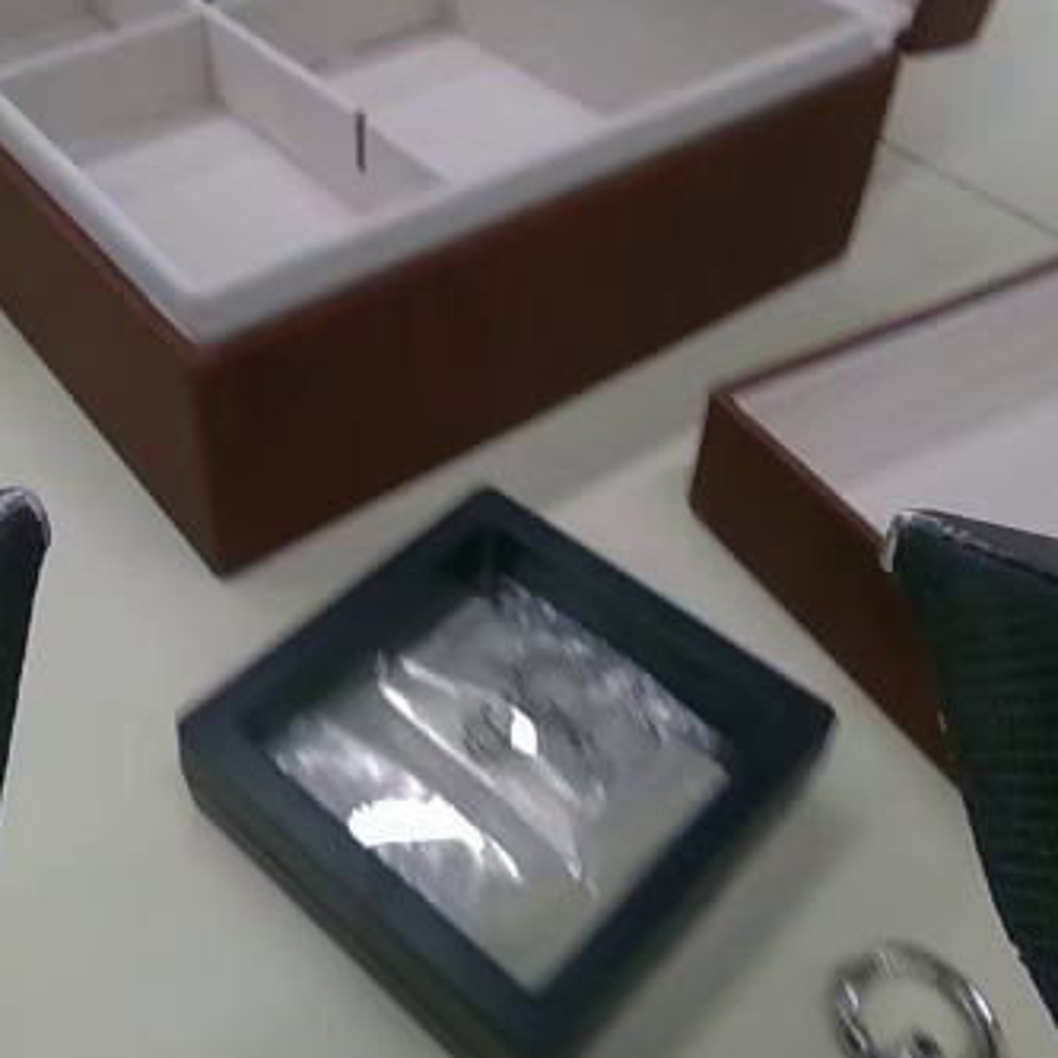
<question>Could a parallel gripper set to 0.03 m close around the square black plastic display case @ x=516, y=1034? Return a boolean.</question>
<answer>false</answer>
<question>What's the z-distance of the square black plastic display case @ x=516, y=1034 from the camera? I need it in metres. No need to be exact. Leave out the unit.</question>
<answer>0.15</answer>
